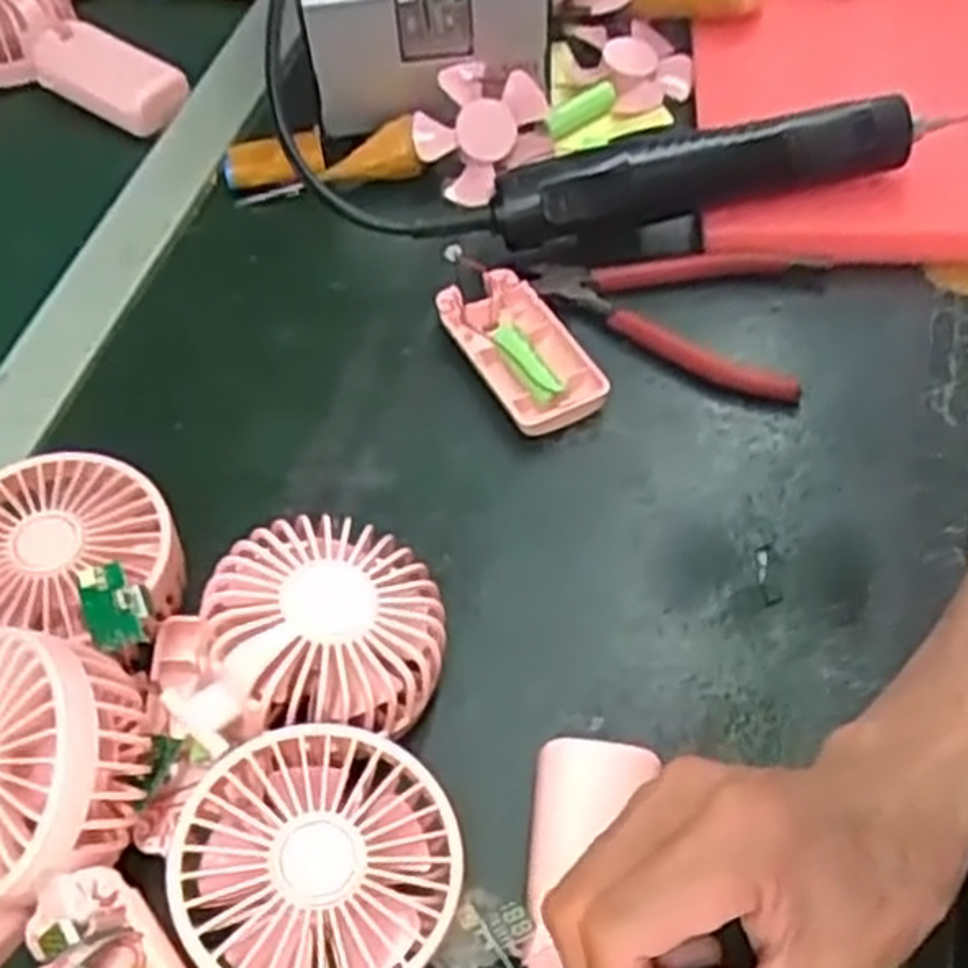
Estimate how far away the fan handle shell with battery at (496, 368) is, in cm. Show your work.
Edge pixels: (483, 275), (588, 417)
Physical size ≈ 8.1 cm
Size in pixels = √((588 − 483)² + (417 − 275)²) = 177 px
Focal length ≈ 1090 px
Depth = focal length × physical size / size in pixels = 1090 × 8.1 / 177 = 49.9 cm
